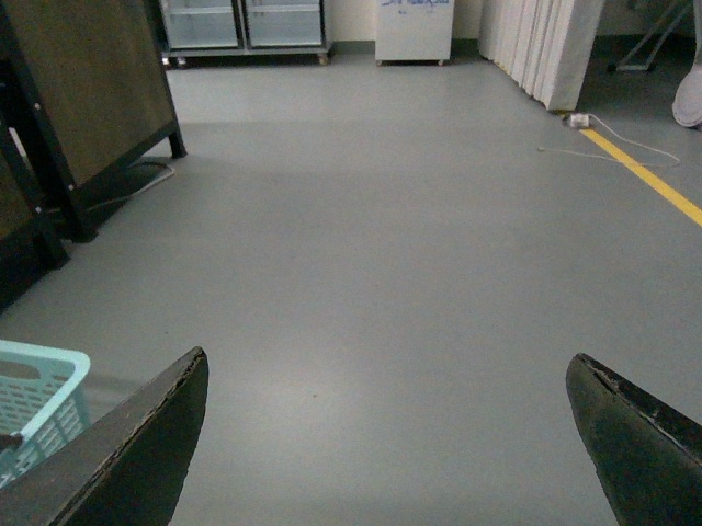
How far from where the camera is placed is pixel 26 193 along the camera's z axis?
101.4 centimetres

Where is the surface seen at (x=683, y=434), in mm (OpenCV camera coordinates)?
(55, 28, 72)

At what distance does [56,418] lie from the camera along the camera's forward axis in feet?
1.625

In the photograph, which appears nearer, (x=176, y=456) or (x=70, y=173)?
(x=176, y=456)

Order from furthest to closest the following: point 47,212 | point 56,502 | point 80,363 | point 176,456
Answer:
point 47,212
point 80,363
point 176,456
point 56,502

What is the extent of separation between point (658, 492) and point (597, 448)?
14mm

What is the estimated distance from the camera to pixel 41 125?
1.014 meters

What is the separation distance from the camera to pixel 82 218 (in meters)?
1.170

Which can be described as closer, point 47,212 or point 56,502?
point 56,502

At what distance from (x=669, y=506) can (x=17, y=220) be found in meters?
1.238

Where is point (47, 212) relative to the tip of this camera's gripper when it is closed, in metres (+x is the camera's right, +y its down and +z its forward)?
(-0.766, -0.163, 0.979)

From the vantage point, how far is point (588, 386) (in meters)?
0.091

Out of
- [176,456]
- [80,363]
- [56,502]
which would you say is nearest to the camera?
[56,502]

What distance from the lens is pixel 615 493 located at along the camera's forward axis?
8.4 centimetres

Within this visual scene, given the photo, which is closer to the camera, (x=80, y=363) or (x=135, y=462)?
(x=135, y=462)

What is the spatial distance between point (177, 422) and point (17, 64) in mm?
1221

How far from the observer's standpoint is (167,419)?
7.9 cm

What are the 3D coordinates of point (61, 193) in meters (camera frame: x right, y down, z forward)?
(-0.739, -0.192, 1.105)

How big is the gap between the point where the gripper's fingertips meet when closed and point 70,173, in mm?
1264

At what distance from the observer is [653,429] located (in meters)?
0.074

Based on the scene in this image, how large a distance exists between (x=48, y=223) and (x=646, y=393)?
1288 millimetres

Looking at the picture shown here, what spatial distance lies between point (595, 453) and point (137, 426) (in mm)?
88

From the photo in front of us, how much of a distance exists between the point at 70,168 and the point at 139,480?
4.162ft

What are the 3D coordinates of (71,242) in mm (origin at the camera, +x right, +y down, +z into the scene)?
(-775, -71, 1201)

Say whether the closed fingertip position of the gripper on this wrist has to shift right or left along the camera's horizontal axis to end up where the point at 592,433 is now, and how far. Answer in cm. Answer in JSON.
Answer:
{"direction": "right", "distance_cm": 4.2}

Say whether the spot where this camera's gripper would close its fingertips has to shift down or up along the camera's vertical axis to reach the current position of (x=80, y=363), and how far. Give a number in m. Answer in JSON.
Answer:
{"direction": "down", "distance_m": 0.095}

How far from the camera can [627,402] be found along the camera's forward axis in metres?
0.080
